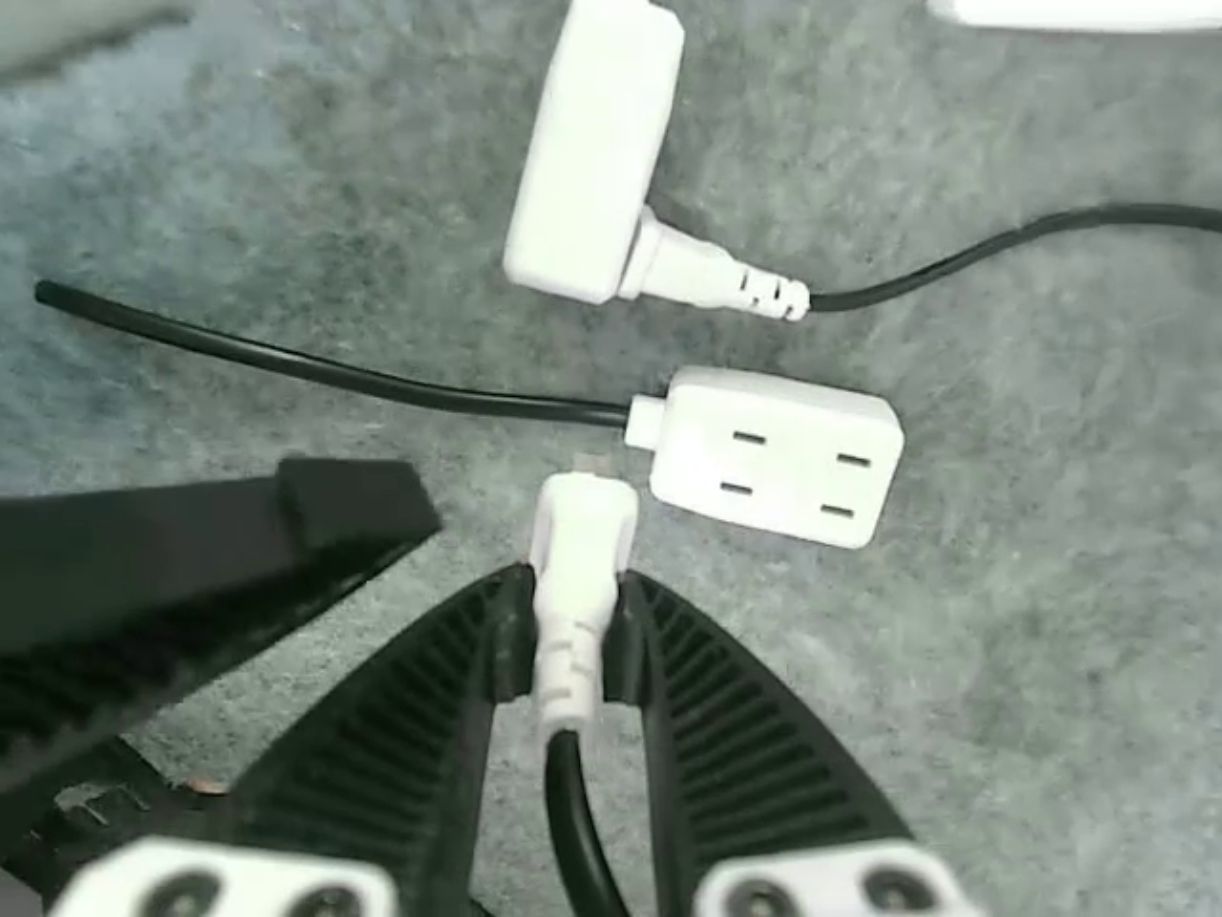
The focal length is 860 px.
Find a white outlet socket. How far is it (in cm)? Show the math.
Location: (774, 455)
Edge pixels: (627, 424), (892, 478)
Apparent size = sqrt((892 - 627)^2 + (478 - 424)^2) = 270 px
Physical size ≈ 5.8 cm
Distance from the camera = focal length * physical size / apparent size = 860 * 5.8 / 270 = 18.5 cm
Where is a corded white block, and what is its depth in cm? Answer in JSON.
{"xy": [596, 149], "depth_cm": 14.5}
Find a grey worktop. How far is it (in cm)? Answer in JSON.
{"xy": [1070, 631], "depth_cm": 22.0}
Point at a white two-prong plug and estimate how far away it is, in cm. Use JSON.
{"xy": [581, 535], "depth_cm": 12.1}
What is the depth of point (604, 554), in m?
0.12
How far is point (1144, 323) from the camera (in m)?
0.18
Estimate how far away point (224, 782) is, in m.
0.26
